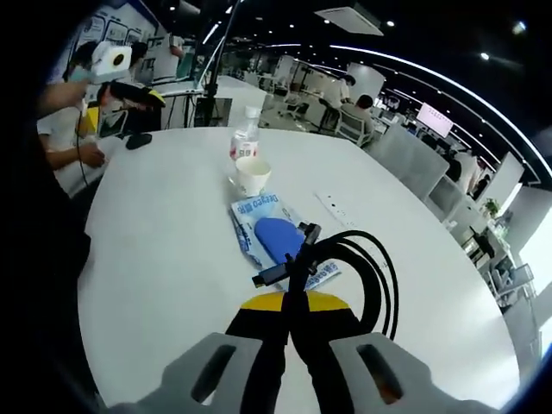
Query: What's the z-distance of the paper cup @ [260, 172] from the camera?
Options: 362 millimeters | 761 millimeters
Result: 362 millimeters
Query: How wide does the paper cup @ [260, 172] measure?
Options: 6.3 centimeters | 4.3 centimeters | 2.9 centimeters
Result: 6.3 centimeters
